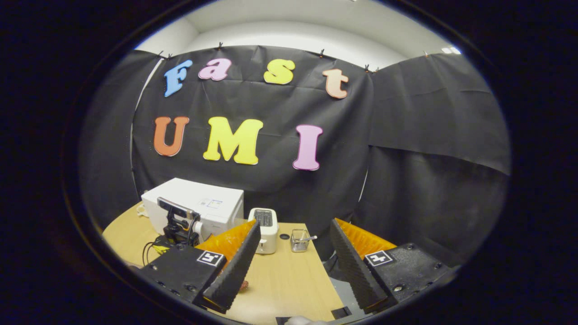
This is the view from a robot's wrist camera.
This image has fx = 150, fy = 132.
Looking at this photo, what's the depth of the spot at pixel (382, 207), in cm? Close to 71.0 cm.
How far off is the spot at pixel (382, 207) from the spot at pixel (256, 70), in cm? ~129.8 cm
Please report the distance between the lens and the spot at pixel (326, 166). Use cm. Close to 90.9 cm.
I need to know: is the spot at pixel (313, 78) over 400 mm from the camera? Yep
